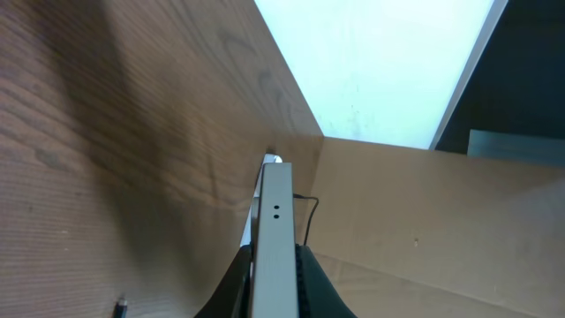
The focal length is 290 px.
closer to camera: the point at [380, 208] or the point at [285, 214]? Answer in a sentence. I'd say the point at [285, 214].
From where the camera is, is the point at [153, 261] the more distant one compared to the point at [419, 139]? No.
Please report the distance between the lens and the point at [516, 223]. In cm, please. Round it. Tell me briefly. 79 cm.
